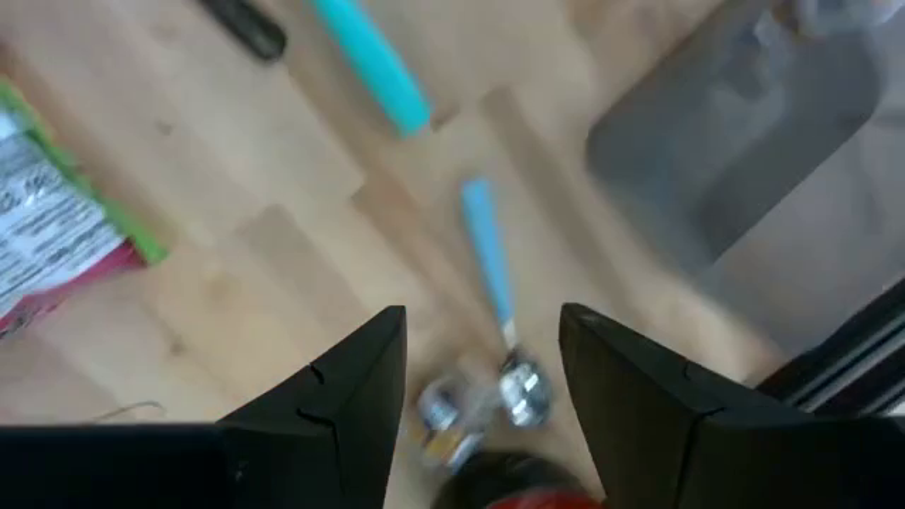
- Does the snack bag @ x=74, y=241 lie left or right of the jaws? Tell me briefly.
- left
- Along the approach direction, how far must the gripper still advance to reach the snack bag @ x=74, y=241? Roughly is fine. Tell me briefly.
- 9 cm along the approach axis.
